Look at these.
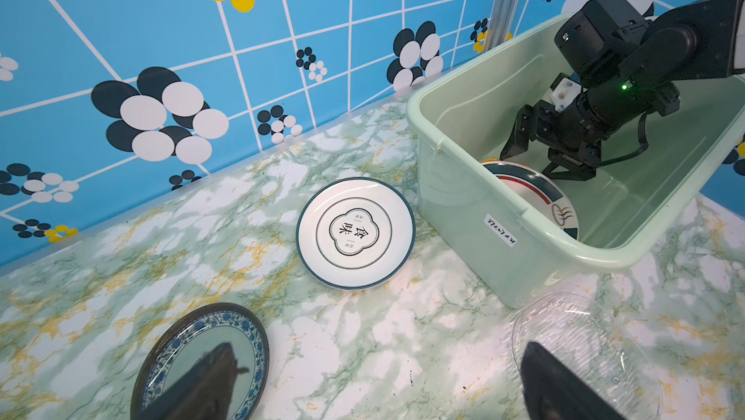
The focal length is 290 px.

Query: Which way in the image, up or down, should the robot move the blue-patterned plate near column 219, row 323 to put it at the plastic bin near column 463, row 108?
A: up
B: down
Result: A: up
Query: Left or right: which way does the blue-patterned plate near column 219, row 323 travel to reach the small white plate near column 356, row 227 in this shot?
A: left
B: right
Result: B: right
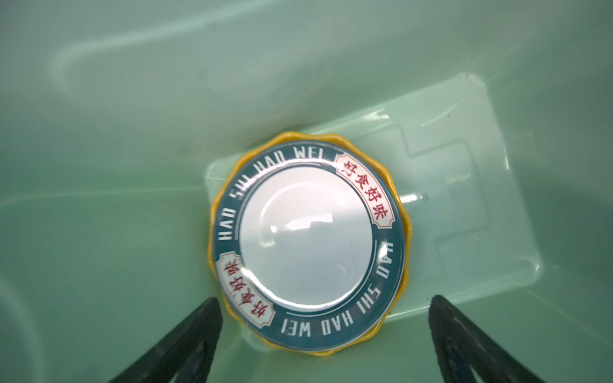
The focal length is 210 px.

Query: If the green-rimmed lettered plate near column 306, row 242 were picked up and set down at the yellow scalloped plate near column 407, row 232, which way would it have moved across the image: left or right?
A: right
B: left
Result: A: right
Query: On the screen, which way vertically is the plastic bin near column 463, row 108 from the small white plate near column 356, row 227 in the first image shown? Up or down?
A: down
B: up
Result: B: up
